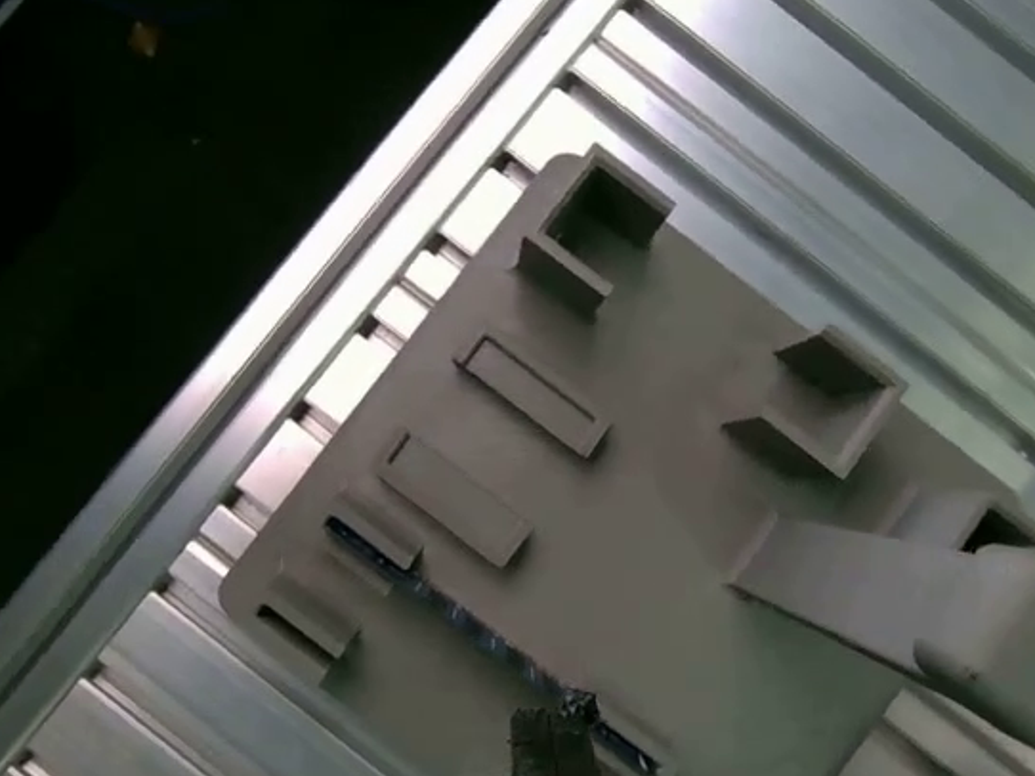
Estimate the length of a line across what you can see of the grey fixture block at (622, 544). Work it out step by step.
Actual size ≈ 21.7 cm
Edge pixels: (391, 365), (865, 732)
Size in pixels = √((865 - 391)² + (732 - 365)²) = 599 px
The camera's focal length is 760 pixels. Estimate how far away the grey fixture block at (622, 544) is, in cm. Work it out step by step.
Distance from the camera = focal length · actual size / size in pixels = 760 · 21.7 / 599 = 27.5 cm
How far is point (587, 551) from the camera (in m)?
0.269
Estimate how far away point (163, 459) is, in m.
0.272
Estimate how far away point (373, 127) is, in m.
1.068
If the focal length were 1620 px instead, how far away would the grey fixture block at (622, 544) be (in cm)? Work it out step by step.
Distance from the camera = focal length · actual size / size in pixels = 1620 · 21.7 / 599 = 58.7 cm
